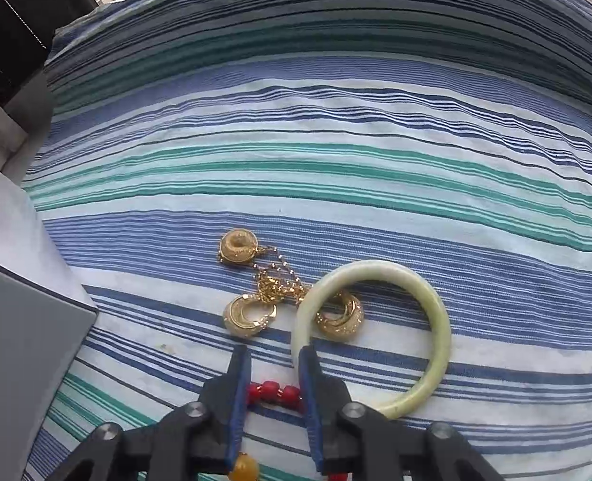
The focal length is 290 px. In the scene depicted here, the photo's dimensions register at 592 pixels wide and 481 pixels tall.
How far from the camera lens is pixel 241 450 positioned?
11.8 centimetres

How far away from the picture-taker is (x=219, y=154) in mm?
214

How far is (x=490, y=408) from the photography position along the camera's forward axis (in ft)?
0.34

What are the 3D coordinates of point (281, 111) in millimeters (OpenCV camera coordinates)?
(-10, -106, 224)

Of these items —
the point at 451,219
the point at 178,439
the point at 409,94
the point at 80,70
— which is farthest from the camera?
the point at 80,70

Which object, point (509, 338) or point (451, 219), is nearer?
point (509, 338)

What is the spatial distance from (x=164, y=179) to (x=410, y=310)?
200 mm

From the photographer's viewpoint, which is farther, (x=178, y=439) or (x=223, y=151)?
(x=223, y=151)

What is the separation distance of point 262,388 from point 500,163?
20.9 centimetres

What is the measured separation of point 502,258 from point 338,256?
0.321 ft

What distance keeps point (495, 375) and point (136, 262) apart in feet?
0.76

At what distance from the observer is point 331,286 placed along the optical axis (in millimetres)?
138

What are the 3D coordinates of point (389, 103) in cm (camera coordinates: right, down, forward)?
(7.5, -11.0, 20.6)

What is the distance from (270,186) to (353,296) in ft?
0.30

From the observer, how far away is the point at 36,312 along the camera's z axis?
123 mm

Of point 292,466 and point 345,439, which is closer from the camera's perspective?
point 345,439

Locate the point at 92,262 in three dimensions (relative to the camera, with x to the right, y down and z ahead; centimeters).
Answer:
(-16.5, 1.4, 19.5)

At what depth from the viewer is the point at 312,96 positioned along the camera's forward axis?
0.741 ft

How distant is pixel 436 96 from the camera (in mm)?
203

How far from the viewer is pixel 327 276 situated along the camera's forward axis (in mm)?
140

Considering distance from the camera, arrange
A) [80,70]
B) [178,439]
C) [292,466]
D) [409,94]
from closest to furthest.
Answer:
[178,439] → [292,466] → [409,94] → [80,70]

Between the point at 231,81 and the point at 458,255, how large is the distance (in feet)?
0.85

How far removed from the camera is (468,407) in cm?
10.7
